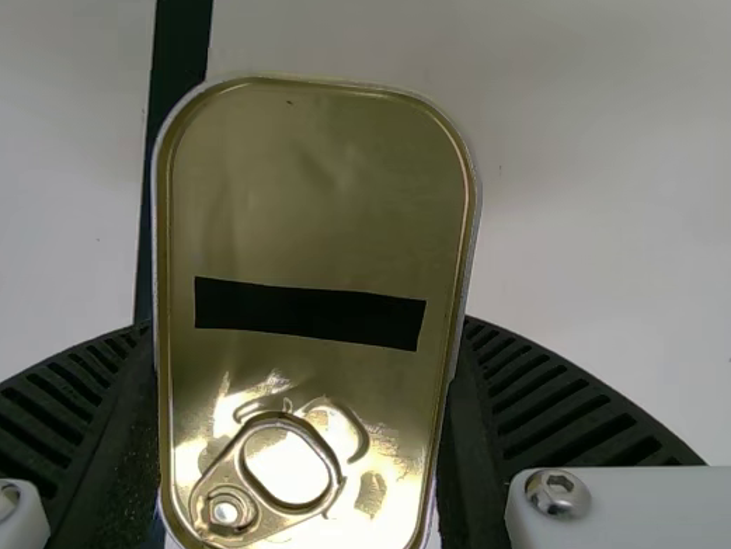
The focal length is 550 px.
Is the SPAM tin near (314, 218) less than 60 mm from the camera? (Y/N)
N
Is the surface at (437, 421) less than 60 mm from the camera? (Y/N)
N
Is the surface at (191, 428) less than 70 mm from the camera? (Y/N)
N
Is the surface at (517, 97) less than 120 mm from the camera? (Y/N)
N
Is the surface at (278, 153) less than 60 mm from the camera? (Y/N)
N
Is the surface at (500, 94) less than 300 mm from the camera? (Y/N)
Y
